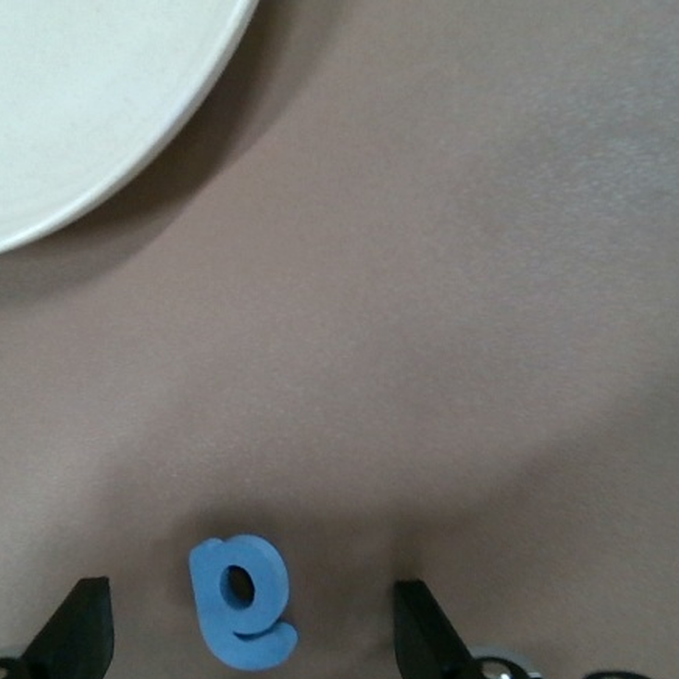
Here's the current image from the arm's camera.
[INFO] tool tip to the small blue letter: 14 mm
